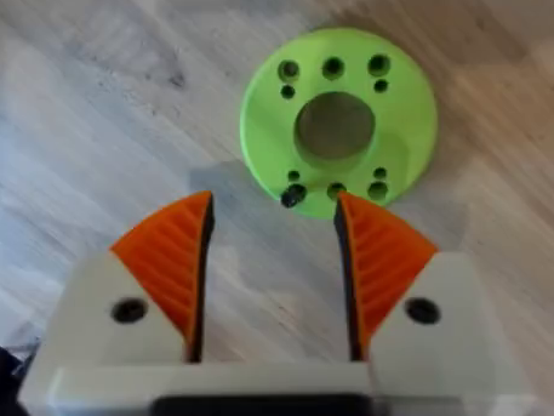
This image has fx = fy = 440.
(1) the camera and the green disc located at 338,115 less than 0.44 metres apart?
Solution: Yes.
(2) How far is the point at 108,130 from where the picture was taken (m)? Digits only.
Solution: 0.239
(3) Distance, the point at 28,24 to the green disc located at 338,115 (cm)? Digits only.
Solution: 16.5
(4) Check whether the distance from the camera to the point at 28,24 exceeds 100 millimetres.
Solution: Yes.
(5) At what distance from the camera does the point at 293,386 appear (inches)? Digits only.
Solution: 4.4
